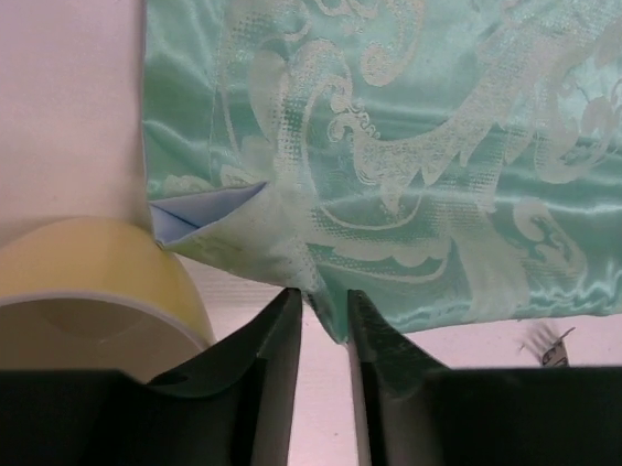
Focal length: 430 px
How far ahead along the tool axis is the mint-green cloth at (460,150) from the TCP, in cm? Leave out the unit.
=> 11
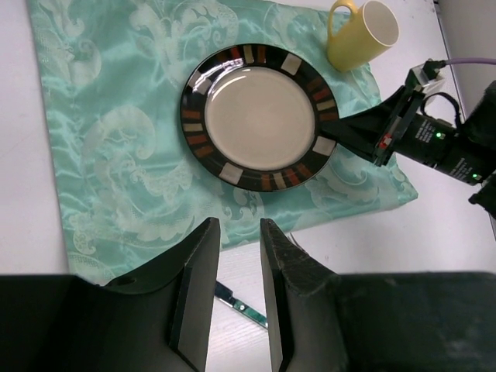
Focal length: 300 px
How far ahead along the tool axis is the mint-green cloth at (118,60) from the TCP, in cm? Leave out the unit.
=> 30
